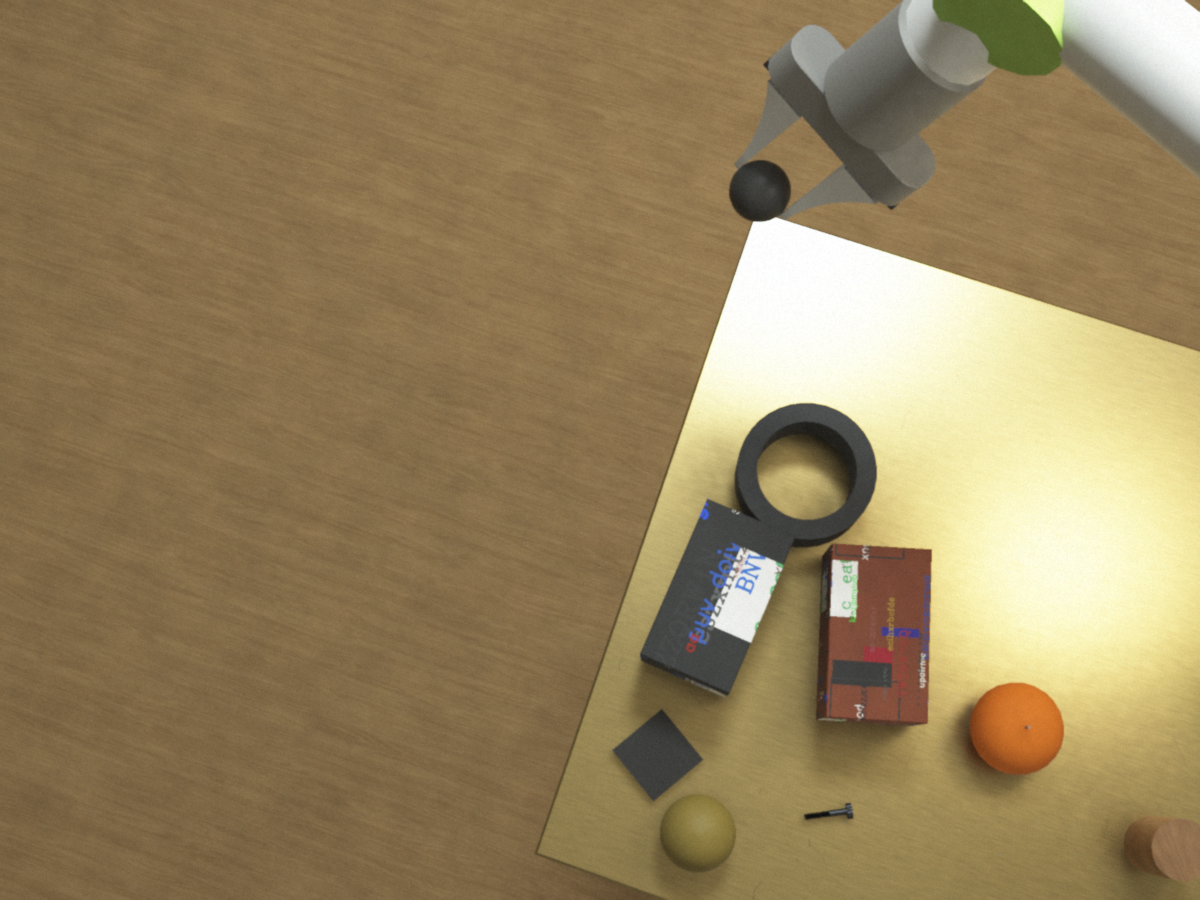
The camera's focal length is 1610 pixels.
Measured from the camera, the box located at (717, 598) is 1.18 metres away.
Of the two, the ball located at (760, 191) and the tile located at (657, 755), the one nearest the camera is the ball.
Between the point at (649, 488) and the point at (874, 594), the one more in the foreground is the point at (874, 594).
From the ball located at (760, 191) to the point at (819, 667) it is 0.40 metres.
